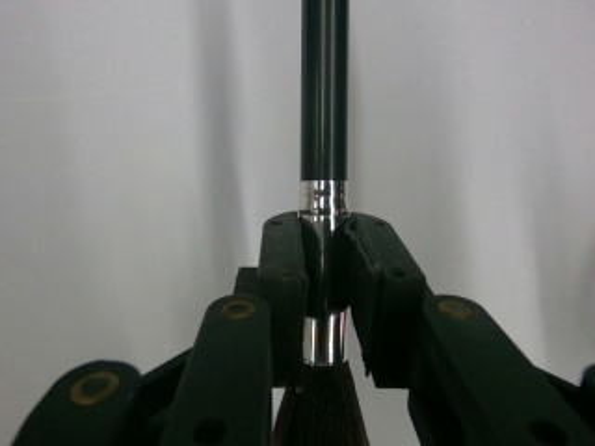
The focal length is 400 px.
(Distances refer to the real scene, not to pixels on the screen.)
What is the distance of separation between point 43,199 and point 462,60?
17.6cm

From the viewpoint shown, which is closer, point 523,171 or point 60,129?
point 60,129

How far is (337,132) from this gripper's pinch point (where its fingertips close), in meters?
0.037

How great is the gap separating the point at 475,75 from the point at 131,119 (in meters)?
0.143

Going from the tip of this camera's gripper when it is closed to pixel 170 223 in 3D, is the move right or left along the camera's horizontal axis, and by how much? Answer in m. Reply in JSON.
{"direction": "left", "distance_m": 0.055}

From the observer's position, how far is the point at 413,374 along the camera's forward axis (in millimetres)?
73

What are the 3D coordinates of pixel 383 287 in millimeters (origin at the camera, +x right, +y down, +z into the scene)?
(15, 11, 69)

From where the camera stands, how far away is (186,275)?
0.154 m

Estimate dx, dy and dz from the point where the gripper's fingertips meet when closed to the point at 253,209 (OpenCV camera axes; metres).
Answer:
(-0.024, -0.014, 0.045)

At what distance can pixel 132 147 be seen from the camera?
0.488 ft

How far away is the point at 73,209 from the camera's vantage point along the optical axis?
145mm

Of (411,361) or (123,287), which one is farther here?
(123,287)

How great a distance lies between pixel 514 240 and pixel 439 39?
0.093m

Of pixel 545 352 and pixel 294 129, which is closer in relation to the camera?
pixel 294 129

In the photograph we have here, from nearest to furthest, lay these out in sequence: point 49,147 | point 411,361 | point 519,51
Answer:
point 411,361
point 49,147
point 519,51

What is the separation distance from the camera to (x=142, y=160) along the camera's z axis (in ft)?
0.490

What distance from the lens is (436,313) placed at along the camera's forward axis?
67 millimetres

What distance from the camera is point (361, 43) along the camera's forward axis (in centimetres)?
16.5

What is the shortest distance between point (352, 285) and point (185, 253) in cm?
8.6

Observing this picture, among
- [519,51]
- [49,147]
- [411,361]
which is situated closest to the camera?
[411,361]

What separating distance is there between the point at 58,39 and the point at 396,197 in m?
0.142

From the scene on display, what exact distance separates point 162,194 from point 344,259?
8.9 centimetres

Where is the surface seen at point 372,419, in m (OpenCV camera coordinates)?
(0.031, 0.082, 0.169)

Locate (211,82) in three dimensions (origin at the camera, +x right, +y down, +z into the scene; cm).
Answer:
(-3.3, -5.4, 15.4)

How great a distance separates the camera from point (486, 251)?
17.7cm

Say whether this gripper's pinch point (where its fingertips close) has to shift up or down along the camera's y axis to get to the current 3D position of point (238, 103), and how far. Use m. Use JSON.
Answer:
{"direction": "up", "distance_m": 0.055}

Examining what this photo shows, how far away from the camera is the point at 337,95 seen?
0.088m
